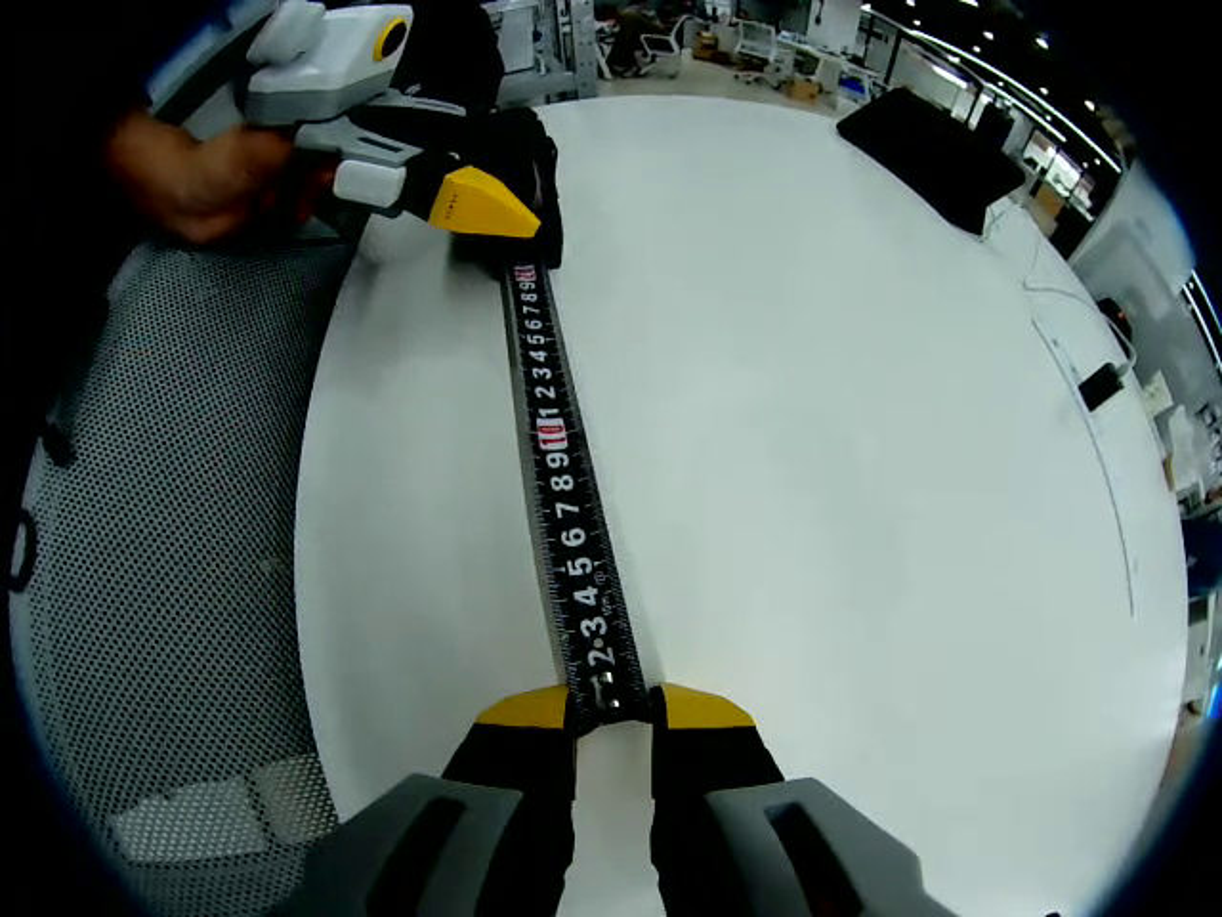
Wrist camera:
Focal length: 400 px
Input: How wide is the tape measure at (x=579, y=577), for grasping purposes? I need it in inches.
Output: 0.9
